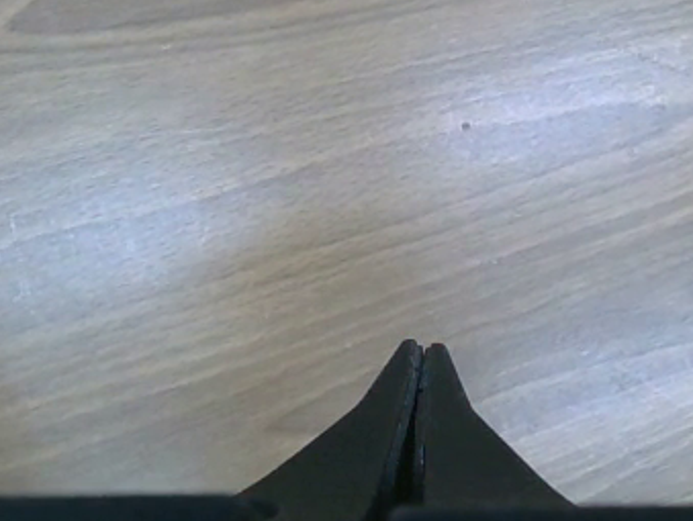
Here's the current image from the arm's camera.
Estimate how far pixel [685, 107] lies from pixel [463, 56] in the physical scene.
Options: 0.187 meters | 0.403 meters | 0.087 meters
0.087 meters
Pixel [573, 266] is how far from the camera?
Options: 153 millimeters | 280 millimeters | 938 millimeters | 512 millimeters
280 millimeters
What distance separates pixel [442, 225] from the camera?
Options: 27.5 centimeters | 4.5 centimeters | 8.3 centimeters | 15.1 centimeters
27.5 centimeters
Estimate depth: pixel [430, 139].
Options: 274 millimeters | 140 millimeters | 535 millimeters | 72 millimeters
274 millimeters
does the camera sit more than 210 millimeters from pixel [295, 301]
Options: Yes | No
Yes
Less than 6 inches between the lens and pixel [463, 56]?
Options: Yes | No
No
